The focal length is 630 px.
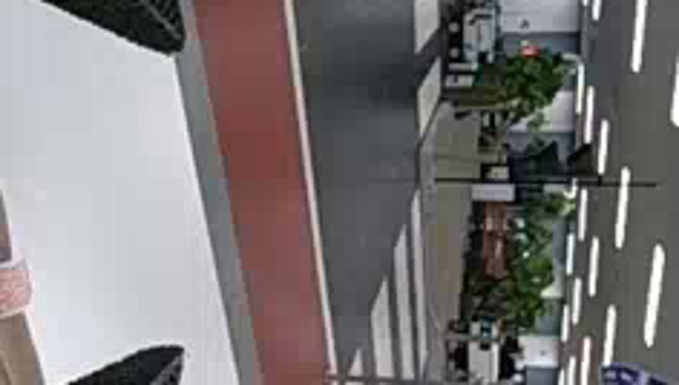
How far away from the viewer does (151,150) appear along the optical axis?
0.421 meters

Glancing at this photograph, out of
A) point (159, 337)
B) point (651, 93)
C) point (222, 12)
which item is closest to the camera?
point (159, 337)

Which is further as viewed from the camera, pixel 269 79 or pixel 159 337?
pixel 269 79

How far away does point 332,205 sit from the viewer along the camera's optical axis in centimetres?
379.1

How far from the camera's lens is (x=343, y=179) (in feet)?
13.118

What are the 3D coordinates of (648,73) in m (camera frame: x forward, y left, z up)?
(7.343, -3.863, 1.501)

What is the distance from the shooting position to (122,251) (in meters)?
0.392

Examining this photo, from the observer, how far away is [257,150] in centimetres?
271.5

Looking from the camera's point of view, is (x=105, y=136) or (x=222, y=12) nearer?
(x=105, y=136)

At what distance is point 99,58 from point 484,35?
9.417 meters

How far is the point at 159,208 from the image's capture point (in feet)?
1.415

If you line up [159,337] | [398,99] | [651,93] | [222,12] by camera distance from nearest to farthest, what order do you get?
[159,337], [222,12], [398,99], [651,93]

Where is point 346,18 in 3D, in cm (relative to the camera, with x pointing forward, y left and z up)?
(395.7, -5.8, 109.4)

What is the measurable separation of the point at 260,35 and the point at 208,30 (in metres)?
0.464

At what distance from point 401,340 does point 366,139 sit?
7.063 ft

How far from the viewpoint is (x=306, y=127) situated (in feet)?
10.825

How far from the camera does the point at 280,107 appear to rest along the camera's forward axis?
293.8 cm

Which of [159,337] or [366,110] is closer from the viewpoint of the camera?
[159,337]

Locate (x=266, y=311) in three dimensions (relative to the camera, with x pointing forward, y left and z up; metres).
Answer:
(2.881, 0.319, -0.540)

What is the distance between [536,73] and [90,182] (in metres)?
9.442

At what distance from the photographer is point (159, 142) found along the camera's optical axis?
16.93 inches

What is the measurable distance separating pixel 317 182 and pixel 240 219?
0.985 m

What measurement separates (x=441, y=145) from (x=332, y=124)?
4.352 meters
